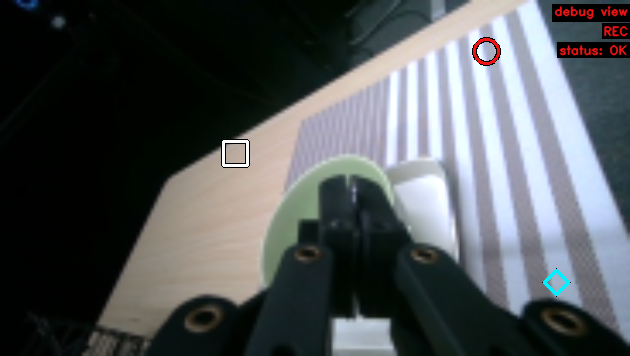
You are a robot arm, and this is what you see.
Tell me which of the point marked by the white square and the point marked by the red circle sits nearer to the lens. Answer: the point marked by the red circle
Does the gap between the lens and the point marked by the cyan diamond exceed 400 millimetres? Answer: no
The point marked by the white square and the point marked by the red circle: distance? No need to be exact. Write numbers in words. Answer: four hundred thirty-three millimetres
